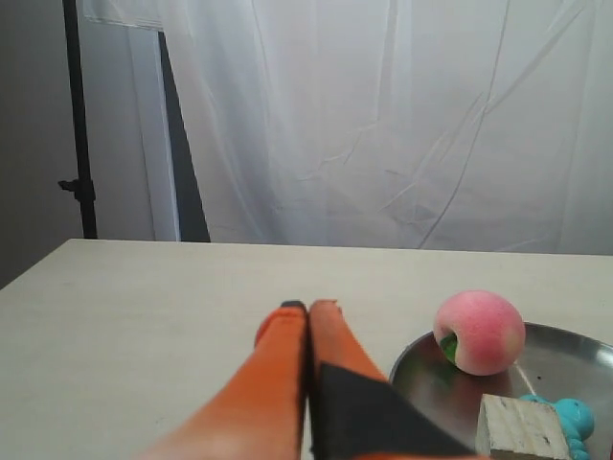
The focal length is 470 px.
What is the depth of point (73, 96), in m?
0.764
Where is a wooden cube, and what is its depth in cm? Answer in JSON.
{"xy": [515, 428], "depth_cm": 31.4}
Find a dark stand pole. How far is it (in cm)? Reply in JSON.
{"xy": [81, 186], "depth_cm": 82.0}
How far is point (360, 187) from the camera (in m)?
0.815
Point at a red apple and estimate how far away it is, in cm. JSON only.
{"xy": [480, 330], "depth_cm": 41.2}
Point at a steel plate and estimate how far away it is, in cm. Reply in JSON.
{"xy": [560, 364], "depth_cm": 45.2}
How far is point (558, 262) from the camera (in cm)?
67.0
